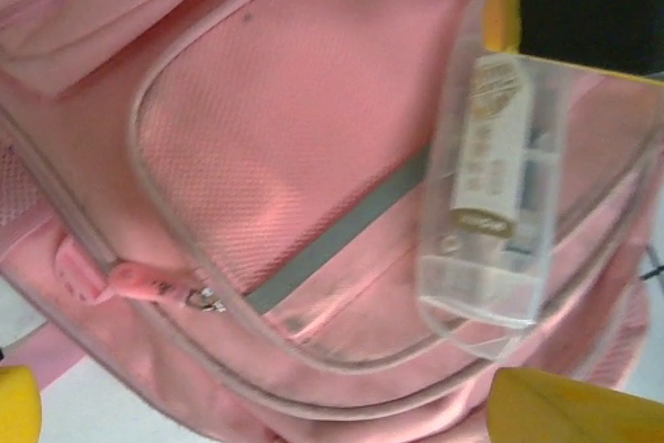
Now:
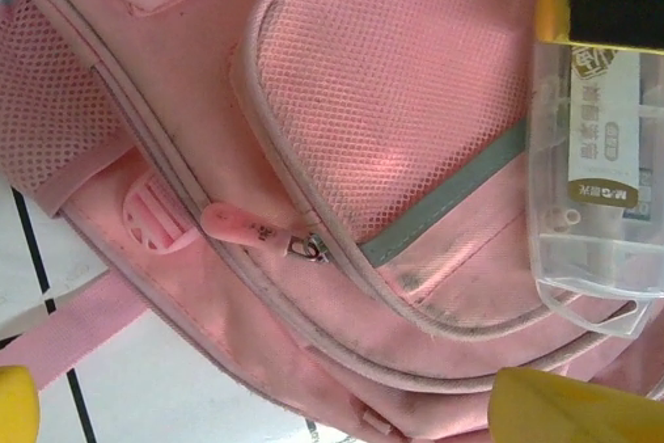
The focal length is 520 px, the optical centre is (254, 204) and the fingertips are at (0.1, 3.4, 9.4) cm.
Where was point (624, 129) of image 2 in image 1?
[508, 168]
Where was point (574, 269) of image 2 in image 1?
[450, 291]
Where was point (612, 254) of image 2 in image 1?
[487, 281]
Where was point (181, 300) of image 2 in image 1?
[112, 346]
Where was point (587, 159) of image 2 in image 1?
[472, 191]
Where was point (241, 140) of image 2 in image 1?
[143, 205]
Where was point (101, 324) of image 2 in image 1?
[45, 369]
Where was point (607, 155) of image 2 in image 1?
[490, 189]
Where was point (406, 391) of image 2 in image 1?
[312, 420]
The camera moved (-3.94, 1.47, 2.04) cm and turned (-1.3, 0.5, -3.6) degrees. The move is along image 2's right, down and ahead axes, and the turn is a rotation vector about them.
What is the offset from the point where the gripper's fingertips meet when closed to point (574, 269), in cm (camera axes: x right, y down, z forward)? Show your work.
Same point in image 1: (450, 291)
Lens distortion: small
Without the rotation = (450, 291) rotated by (1.3, -0.5, 3.6) degrees = (439, 291)
Shift in x = 439 - 574 = -135 px
Pixels from centre = 439 - 254 = 185 px
Depth = (focal length × move right - pixels from centre × move ahead) / shift = (520 × (-3.94) - 185 × 2.04) / (-135) = (-2048.8 - 377.4) / (-135) = -2426.2 / (-135) = 18.0 cm
Right of the camera = (x - centre x) × depth / focal length = (574 - 254) × 18.0 / 520 = 11.1 cm
Down from the camera = (y - centre y) × depth / focal length = (269 - 204) × 18.0 / 520 = 2.2 cm
Offset = (right, down, depth) - fingertips = (11.1, 2.2, 18.0) - (0.1, 3.4, 9.4) = (11.0, -1.2, 8.6) cm
Between the fingers? no
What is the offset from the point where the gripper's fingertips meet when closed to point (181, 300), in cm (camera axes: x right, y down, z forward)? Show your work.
Same point in image 1: (112, 346)
Lens distortion: small
Without the rotation = (112, 346) rotated by (1.3, -0.5, 3.6) degrees = (100, 324)
Shift in x = 100 - 181 = -81 px
Pixels from centre = 100 - 254 = -154 px
Depth = (focal length × move right - pixels from centre × move ahead) / shift = (520 × (-3.94) - (-154) × 2.04) / (-81) = (-2048.8 - (-314.16)) / (-81) = -1734.64 / (-81) = 21.4 cm
Right of the camera = (x - centre x) × depth / focal length = (181 - 254) × 21.4 / 520 = -3.0 cm
Down from the camera = (y - centre y) × depth / focal length = (300 - 204) × 21.4 / 520 = 4.0 cm
Offset = (right, down, depth) - fingertips = (-3.0, 4.0, 21.4) - (0.1, 3.4, 9.4) = (-3.1, 0.6, 12.0) cm
Between the fingers? no
